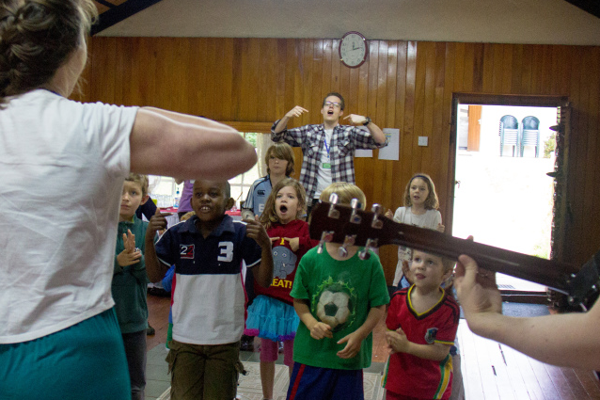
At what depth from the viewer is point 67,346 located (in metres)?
1.01

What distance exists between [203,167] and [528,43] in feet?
25.4

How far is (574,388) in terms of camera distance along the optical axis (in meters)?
4.76

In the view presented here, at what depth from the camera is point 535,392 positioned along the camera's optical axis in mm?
4639

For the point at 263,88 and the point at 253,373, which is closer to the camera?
the point at 253,373

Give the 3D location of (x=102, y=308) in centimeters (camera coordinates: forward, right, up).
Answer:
(106, -31, -17)

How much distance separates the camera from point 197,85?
8395mm

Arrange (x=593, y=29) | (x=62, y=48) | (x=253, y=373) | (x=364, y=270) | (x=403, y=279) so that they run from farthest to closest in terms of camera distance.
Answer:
(x=593, y=29), (x=403, y=279), (x=253, y=373), (x=364, y=270), (x=62, y=48)

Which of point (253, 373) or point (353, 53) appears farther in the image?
point (353, 53)

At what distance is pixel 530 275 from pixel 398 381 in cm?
164

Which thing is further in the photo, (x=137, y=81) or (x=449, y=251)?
(x=137, y=81)

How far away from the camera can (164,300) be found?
687 cm

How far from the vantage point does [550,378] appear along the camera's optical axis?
4.95 m

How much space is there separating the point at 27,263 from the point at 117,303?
2.06 metres

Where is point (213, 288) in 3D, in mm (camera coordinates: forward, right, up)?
(2899, -367, -376)

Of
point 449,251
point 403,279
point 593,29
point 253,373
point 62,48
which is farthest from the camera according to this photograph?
point 593,29

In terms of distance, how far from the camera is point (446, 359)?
112 inches

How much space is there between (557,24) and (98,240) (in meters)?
7.95

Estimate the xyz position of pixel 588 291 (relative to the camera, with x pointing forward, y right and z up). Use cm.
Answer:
(109, 44, -14)

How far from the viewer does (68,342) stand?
1.01 m

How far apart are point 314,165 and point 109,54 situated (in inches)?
148

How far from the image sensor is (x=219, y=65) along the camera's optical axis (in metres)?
8.35

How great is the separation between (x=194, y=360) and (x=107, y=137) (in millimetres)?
2000
